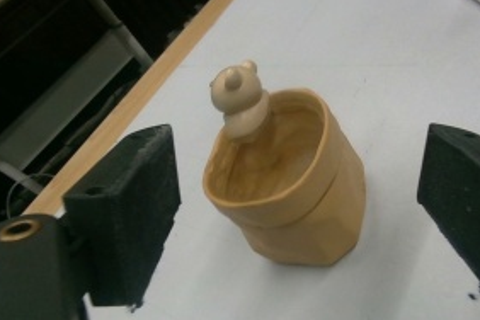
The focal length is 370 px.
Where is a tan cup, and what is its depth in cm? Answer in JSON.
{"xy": [300, 223], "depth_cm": 17.7}
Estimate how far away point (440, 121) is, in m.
0.25
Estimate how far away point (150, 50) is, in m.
1.72
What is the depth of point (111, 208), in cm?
7.3
